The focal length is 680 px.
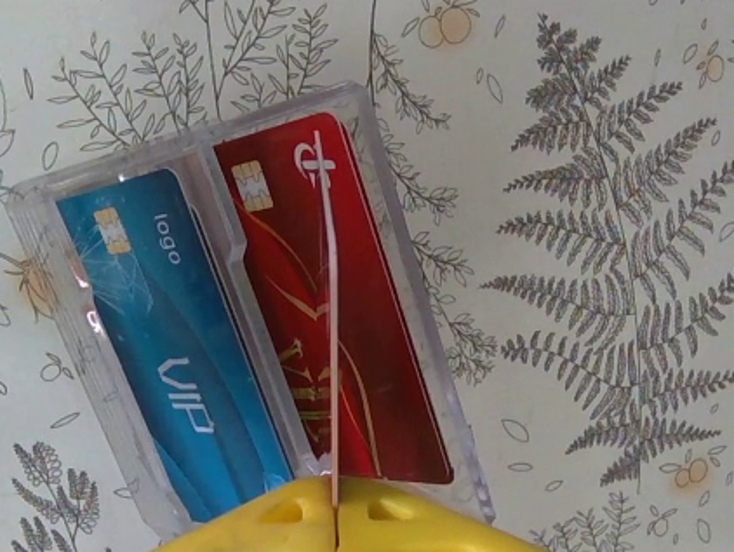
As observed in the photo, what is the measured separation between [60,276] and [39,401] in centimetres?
3.6

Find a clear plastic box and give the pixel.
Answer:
(79, 209)

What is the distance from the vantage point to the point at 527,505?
23.4 cm

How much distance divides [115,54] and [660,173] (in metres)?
0.171

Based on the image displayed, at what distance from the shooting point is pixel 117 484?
0.636 ft

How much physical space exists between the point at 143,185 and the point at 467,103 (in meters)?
0.103

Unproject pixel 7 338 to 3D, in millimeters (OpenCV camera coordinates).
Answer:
(-97, 17, 178)

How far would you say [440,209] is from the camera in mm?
206

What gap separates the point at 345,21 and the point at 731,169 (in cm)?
14.0

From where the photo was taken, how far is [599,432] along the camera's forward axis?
23.7 cm

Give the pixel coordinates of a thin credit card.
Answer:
(329, 323)

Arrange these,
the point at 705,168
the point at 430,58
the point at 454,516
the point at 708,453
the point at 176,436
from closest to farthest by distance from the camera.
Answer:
1. the point at 454,516
2. the point at 176,436
3. the point at 430,58
4. the point at 705,168
5. the point at 708,453

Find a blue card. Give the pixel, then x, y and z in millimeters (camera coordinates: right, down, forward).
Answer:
(174, 340), at (-42, 14, 147)

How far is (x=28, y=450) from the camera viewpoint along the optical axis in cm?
18.5

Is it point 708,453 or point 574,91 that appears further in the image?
point 708,453

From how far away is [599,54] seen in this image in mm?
210

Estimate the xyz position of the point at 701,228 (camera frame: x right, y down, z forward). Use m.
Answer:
(0.112, -0.016, 0.233)

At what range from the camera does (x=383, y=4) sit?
189 mm

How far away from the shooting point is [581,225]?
0.721ft

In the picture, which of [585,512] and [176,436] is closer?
[176,436]

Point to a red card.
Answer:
(378, 323)
